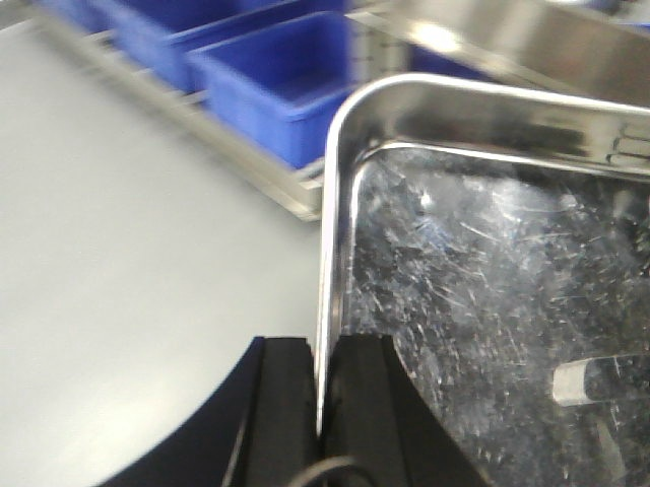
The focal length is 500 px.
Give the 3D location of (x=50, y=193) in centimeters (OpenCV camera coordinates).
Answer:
(-72.7, -7.7, 140.6)

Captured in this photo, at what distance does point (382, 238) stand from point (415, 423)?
0.358 ft

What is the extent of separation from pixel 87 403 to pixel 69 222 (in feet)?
1.563

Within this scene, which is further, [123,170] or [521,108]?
[123,170]

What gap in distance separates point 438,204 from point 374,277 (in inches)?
1.58

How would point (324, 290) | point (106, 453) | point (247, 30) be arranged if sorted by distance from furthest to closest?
point (247, 30) > point (106, 453) > point (324, 290)

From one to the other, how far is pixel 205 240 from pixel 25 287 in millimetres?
509

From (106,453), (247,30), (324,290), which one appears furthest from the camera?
(247,30)

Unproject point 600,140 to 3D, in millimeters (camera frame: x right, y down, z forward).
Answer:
(127, -36, 224)

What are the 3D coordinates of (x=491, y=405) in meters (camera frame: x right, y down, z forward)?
(0.063, 0.066, 0.180)

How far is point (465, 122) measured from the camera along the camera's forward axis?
21.7 cm

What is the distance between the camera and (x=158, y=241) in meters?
1.277

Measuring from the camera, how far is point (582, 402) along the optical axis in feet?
0.633

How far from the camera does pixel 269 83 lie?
166.7 centimetres

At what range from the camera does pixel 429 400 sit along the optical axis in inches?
7.63

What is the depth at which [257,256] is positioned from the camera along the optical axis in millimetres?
1322

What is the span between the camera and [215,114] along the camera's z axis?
1485 mm

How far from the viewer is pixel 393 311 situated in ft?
0.579

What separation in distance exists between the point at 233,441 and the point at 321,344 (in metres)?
0.050

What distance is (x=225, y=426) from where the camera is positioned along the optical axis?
86 mm

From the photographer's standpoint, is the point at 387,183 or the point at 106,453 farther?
the point at 106,453

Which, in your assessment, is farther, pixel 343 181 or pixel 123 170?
pixel 123 170

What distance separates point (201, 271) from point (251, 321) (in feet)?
0.577
